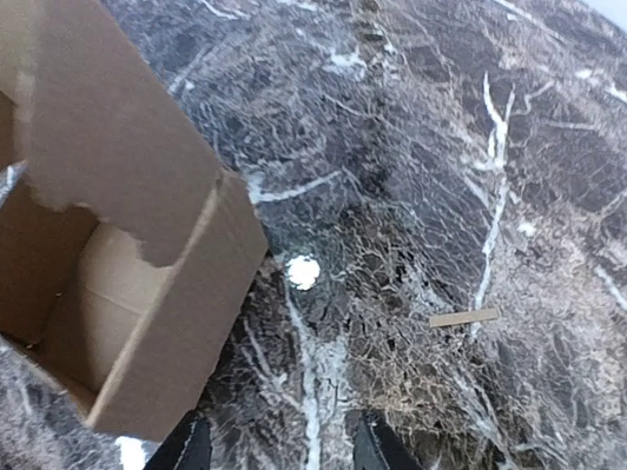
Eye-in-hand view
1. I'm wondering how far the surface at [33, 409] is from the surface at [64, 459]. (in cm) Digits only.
3.5
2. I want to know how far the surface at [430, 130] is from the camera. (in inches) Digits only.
8.4
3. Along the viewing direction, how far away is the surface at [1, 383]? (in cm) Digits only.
17.4
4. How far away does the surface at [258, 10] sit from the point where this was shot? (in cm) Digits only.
31.2
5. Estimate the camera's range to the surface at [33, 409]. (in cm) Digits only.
16.5
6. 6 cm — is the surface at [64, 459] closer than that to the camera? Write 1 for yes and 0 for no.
0
